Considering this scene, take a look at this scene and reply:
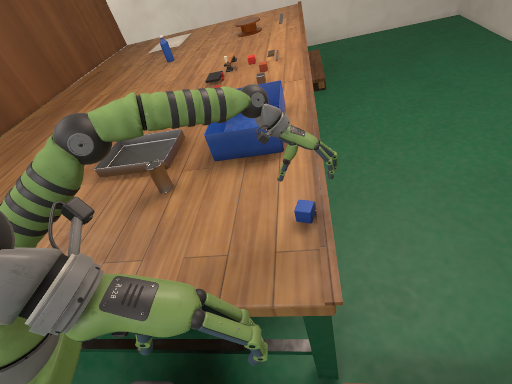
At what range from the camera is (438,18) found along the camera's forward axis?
455.0 centimetres

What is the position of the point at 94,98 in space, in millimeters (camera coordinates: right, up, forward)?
(-1286, 745, 2311)

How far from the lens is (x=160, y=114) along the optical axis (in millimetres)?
592

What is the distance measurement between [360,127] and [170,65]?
6.039 ft

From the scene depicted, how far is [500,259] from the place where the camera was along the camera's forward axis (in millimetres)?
1565

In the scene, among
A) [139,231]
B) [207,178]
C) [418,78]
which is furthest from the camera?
[418,78]

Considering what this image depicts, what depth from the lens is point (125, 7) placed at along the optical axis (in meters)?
4.835

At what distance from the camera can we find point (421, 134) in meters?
2.511

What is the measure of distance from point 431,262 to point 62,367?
1.734 metres

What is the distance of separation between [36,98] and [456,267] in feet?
10.832

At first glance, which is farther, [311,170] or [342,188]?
[342,188]

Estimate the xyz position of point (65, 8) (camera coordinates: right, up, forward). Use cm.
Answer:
(-187.6, 180.7, 285.7)

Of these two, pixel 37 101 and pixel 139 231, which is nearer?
pixel 139 231

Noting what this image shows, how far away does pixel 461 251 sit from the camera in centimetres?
164.8

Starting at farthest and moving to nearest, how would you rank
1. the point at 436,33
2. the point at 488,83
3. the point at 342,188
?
1. the point at 436,33
2. the point at 488,83
3. the point at 342,188

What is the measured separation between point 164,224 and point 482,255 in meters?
1.696

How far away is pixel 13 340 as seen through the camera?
2.017ft

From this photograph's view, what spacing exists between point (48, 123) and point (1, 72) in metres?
0.592

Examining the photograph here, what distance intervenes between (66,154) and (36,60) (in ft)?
8.807

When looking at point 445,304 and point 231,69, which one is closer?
point 445,304

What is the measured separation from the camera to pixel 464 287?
150.0 centimetres

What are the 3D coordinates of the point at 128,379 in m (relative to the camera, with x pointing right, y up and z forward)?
(-0.674, -0.991, 1.534)

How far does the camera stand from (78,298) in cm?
22.2
